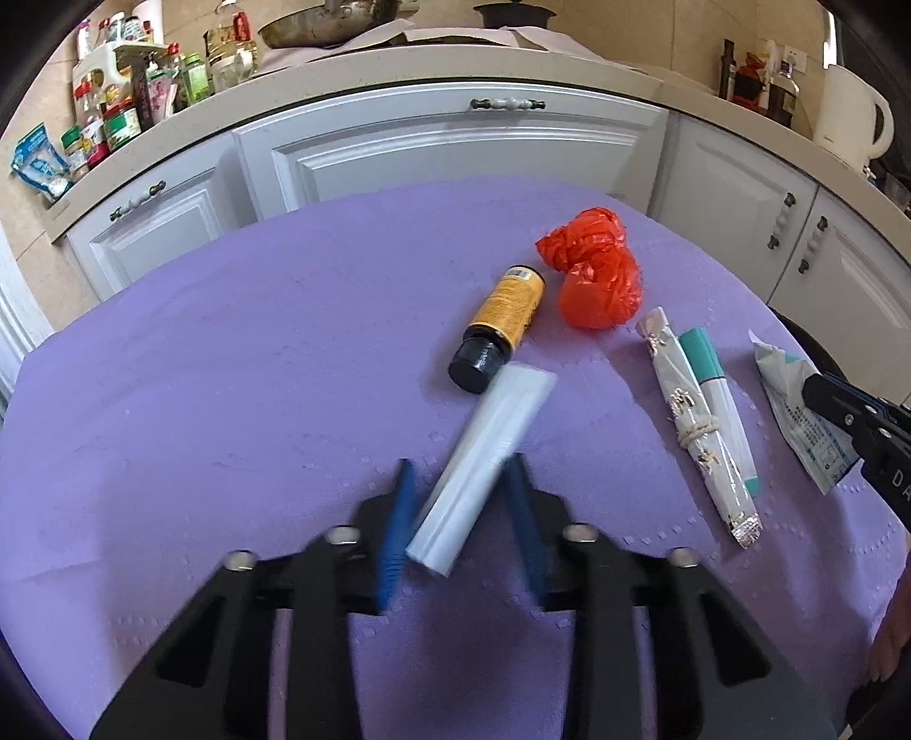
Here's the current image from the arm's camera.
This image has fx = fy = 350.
1. Does the red plastic bag near x=595, y=282 come before or after the image centre in a left-to-right scan?
After.
2. A gripper sweeps horizontally across the image from the left edge to the right edge. Which does it pass first, the flat white tube near x=484, y=456 or the tied white wrapper near x=698, y=422?
The flat white tube.
3. From the middle of the image, which direction, left or right, should a sideways sweep go so that it meets the red plastic bag near x=595, y=282 on its way to the border?
Right.
4. To wedge a folded napkin into the gap between the tied white wrapper near x=698, y=422 and the flat white tube near x=484, y=456, which side of the tied white wrapper near x=698, y=422 should it go against, from the camera's view: left or right?
Left.
